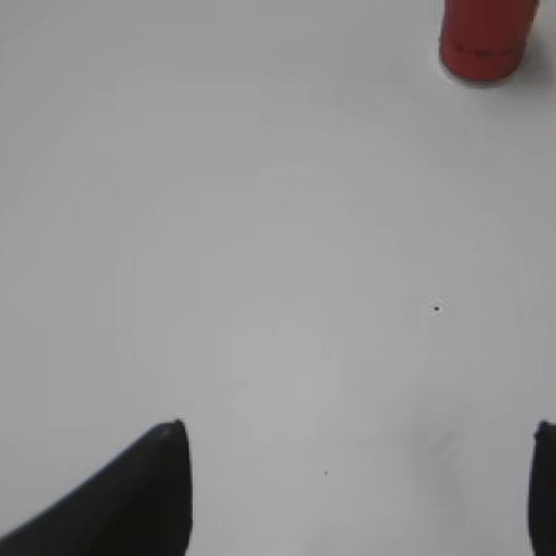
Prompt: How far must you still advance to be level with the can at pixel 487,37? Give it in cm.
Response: Looks like 33.0cm.

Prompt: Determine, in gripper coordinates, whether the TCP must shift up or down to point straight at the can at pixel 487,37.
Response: The gripper should go up.

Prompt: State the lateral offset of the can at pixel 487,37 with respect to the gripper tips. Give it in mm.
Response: Approximately 84mm right.

